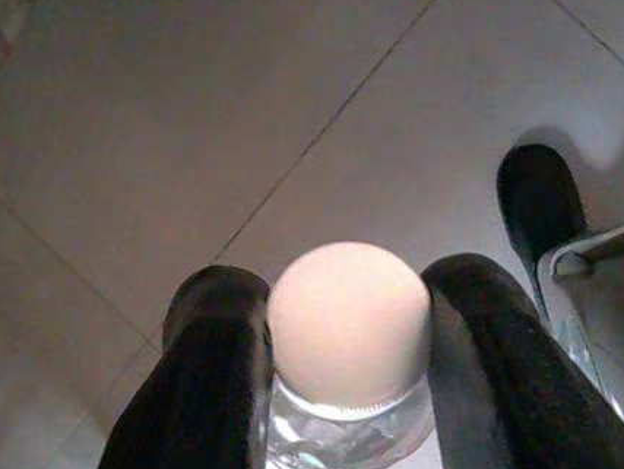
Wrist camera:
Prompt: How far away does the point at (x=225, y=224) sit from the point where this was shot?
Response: approximately 27.0 inches

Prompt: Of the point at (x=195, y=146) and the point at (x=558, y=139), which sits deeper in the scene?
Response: the point at (x=195, y=146)

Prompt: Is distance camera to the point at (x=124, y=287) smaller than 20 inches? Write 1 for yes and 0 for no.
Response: 0

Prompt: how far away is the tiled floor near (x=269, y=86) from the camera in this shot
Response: approximately 25.1 inches

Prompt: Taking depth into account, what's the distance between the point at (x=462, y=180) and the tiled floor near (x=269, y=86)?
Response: approximately 8.8 inches

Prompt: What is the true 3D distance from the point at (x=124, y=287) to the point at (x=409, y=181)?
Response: approximately 15.0 inches

